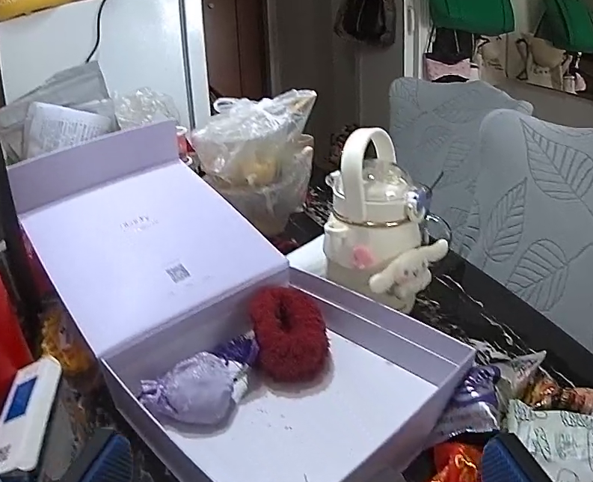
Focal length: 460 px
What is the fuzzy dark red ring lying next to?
A purple-wrapped item
For my depth test, please say which of the red scrunchie @ [289, 333] and point [397, 90] is the farther object.
point [397, 90]
Distance of point [312, 49] from camera < 100 centimetres?
no
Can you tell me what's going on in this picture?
An open lilac box holding a fuzzy dark red ring and a purple-wrapped item sits on a cluttered dark table, with a cream kettle-like jug, plastic bags and grey-covered chairs nearby.
What depth would a depth sensor at the camera report for point [502, 406]?
around 30.4 centimetres
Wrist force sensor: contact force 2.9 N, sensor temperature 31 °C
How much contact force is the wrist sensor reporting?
2.9 N
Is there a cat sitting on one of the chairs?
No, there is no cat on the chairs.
Guess how far the lilac box @ [305, 471] is from the lens.
around 30.3 centimetres
